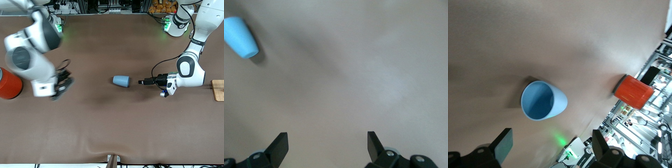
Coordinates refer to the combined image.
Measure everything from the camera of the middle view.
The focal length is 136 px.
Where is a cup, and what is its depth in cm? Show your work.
Location: (240, 36)
Edge pixels: (227, 44), (249, 30)
Size in pixels = √((249 − 227)² + (44 − 30)²) = 26 px
True size ≈ 7.6 cm
Distance = focal length × true size / size in pixels = 136 × 7.6 / 26 = 39.8 cm
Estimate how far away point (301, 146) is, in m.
0.519
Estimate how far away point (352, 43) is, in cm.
42.6
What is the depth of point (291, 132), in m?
0.511
